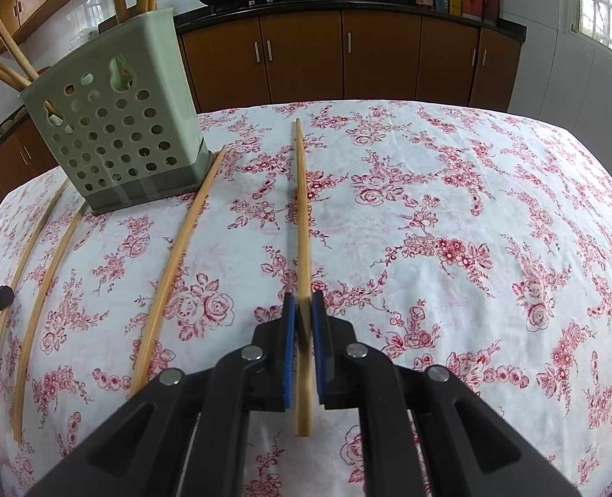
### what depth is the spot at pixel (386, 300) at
I'd say 0.125 m.

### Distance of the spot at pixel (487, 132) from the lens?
0.235 m, roughly.

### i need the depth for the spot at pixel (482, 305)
Roughly 0.116 m from the viewpoint.

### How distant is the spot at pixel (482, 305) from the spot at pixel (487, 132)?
Approximately 0.236 m.

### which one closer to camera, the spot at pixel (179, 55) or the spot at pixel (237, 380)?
The spot at pixel (237, 380), by the look of it.

